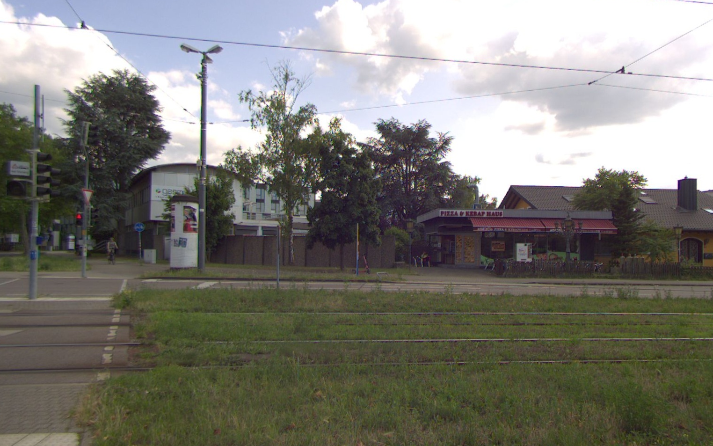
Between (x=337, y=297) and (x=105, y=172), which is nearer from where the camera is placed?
(x=337, y=297)

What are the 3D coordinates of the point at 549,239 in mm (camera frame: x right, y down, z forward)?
(16099, 1305, 37630)

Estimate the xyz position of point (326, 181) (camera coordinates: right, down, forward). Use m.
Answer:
(-1.74, -2.37, 27.66)

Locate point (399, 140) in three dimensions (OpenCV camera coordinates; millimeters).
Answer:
(5818, -10543, 61227)

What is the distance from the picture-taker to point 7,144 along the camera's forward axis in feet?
127

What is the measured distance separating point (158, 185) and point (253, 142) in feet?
64.5

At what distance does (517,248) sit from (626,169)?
1290 centimetres

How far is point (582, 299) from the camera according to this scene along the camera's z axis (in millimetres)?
11676

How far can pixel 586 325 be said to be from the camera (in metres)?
8.58

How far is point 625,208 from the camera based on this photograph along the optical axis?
30362 mm

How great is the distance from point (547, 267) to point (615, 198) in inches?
335

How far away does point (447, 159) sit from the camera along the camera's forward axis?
57762mm

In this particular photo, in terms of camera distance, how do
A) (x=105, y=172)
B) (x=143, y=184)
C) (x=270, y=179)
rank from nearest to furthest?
(x=270, y=179) → (x=105, y=172) → (x=143, y=184)

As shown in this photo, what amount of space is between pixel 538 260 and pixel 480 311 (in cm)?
1839

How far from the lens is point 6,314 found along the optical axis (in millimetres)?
9000

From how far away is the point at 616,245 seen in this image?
2999cm

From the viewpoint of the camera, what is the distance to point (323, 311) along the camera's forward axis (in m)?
10.1

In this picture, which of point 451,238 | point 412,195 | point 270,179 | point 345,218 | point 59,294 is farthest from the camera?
point 412,195

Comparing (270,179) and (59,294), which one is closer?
(59,294)

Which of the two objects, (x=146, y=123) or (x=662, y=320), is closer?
(x=662, y=320)

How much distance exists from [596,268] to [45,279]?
95.3 feet

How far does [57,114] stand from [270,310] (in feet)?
147

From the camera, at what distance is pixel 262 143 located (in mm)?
32701
